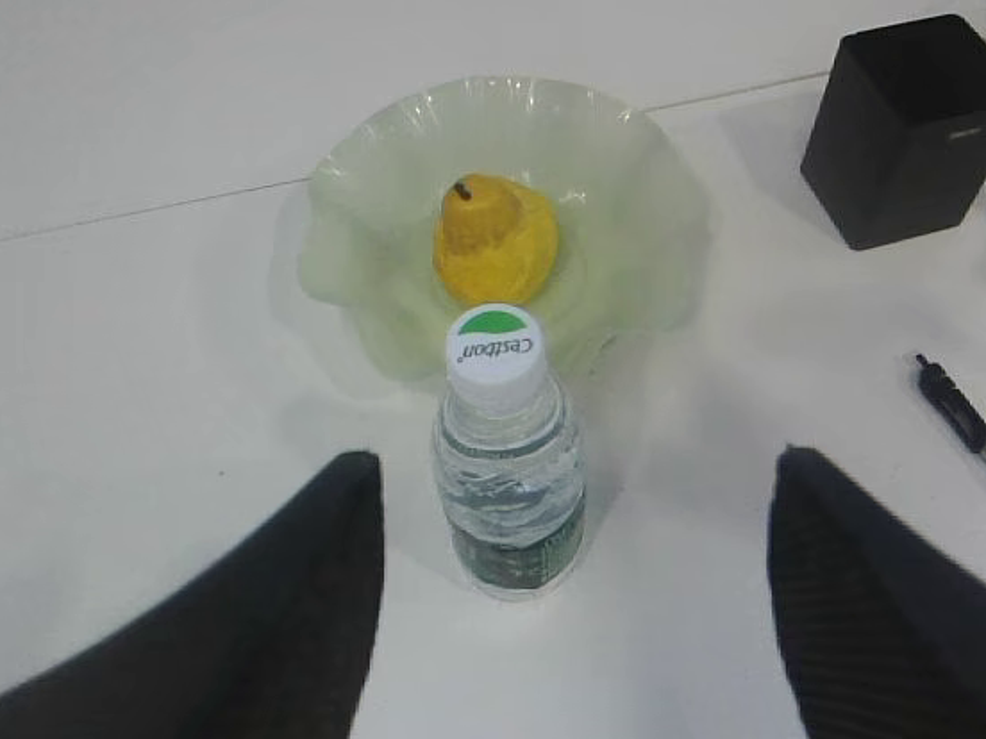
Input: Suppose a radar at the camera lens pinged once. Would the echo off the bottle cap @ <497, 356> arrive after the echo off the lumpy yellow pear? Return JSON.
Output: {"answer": "no"}
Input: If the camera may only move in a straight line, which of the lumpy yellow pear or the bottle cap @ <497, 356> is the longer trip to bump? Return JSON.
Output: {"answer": "the lumpy yellow pear"}
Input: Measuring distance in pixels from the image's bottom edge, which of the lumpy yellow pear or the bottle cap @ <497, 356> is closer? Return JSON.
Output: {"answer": "the bottle cap"}
